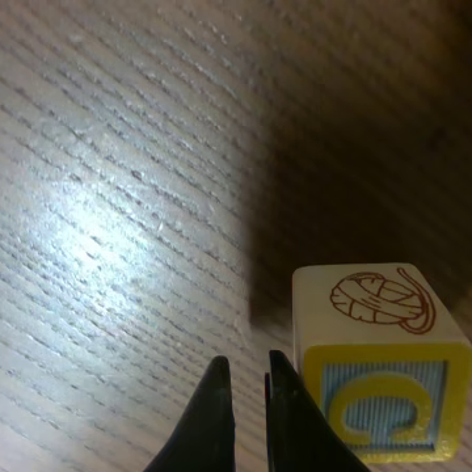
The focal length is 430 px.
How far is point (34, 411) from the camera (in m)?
0.125
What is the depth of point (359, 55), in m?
0.084
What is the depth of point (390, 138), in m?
0.090
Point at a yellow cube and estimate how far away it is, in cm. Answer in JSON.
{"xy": [382, 346], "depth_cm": 7.6}
